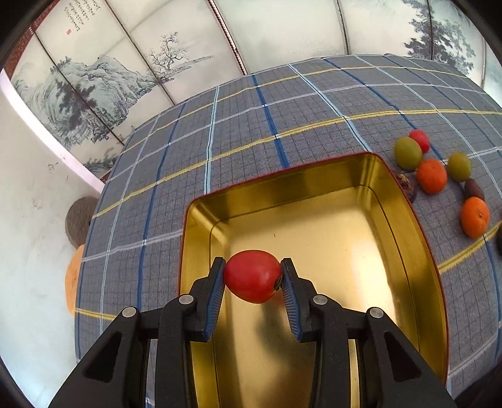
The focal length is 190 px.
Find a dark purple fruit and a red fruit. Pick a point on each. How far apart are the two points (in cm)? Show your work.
Dark purple fruit: at (407, 185), depth ≈ 13.2 cm
Red fruit: at (253, 274), depth ≈ 9.9 cm
Difference across the image ≈ 15.1 cm
Depth difference = 13.2 − 9.9 = 3.3 cm
Total distance = √(difference across the image² + depth difference²) = √(15.1² + 3.3²) = 15.5 cm
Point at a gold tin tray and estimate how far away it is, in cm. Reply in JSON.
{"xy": [349, 230], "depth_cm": 15.6}
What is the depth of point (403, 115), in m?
0.20
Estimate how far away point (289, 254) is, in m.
0.17
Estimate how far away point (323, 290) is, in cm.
14.0
